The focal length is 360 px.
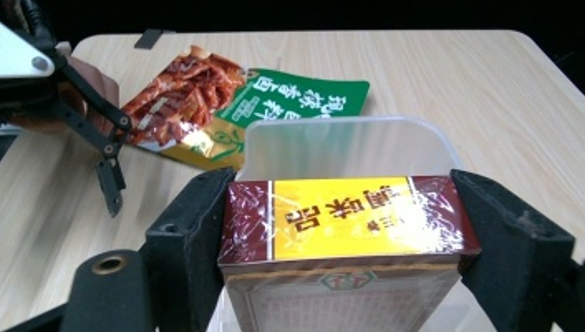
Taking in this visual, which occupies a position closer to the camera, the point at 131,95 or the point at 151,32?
the point at 131,95

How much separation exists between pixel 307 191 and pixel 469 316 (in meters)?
0.160

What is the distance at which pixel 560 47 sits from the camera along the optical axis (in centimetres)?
110.6

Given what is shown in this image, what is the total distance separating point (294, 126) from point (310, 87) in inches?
6.74

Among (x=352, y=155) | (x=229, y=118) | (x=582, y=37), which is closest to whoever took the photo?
(x=352, y=155)

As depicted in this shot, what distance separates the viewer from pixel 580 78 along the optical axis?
43.46 inches

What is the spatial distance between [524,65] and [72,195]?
0.516m

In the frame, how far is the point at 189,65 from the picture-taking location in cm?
41.4

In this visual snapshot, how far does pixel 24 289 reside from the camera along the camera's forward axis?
252 mm

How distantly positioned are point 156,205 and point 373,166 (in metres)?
0.178

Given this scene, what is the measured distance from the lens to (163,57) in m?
0.442

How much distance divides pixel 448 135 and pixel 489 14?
2.719 ft

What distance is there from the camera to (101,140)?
0.251m

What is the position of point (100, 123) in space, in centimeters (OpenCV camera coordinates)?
(-14.0, -3.1, 26.7)

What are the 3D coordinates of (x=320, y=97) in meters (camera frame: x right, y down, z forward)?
(0.030, -0.073, 0.382)

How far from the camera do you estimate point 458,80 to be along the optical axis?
0.416 metres

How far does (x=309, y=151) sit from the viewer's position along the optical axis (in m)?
0.248

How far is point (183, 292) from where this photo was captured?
0.069m

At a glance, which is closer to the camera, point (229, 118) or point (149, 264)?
point (149, 264)

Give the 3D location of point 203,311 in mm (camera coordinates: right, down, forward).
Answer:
(-18, 30, 74)

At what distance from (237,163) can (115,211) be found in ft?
0.361

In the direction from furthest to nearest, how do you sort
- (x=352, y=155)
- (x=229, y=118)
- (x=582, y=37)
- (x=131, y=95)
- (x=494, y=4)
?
1. (x=582, y=37)
2. (x=494, y=4)
3. (x=131, y=95)
4. (x=229, y=118)
5. (x=352, y=155)

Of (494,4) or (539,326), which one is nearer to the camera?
(539,326)
